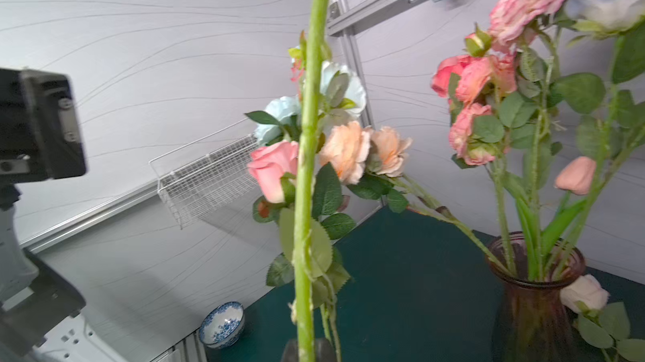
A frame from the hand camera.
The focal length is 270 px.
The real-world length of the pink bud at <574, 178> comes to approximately 0.04 metres.
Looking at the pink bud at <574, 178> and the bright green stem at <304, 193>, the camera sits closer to the bright green stem.
